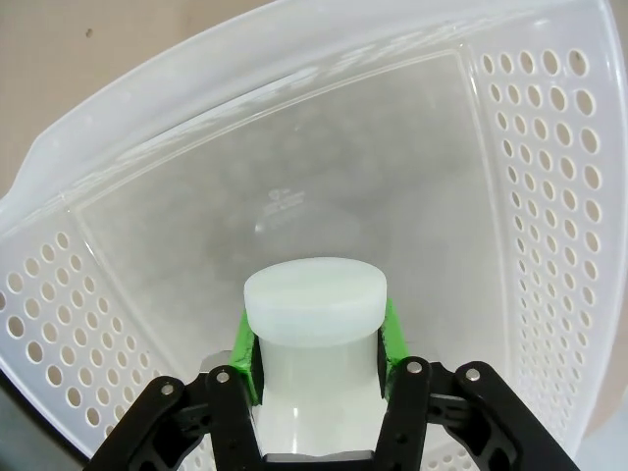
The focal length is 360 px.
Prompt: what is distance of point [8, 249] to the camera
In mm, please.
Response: 97 mm

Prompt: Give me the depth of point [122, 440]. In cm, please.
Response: 7.2 cm

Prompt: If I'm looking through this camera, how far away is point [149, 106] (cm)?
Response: 6.1 cm

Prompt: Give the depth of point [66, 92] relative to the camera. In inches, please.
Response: 4.5 in

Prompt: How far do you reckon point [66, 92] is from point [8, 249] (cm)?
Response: 7.0 cm

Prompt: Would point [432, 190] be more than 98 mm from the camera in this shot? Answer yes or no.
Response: Yes

